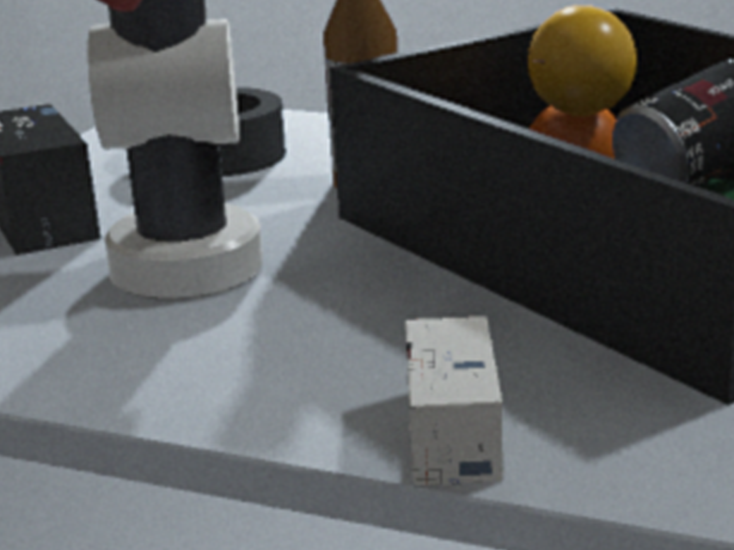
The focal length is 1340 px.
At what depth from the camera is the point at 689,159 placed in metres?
0.912

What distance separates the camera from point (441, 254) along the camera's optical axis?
95.1 centimetres

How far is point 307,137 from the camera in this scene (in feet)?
4.105

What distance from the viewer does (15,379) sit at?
830mm

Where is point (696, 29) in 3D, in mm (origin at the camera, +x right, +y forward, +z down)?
(269, 1078, -201)

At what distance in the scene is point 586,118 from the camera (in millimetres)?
1016

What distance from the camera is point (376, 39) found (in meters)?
1.056

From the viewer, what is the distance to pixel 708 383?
0.757 meters

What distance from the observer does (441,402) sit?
67.4 centimetres

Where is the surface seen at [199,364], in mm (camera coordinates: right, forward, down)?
(-102, 834, 55)

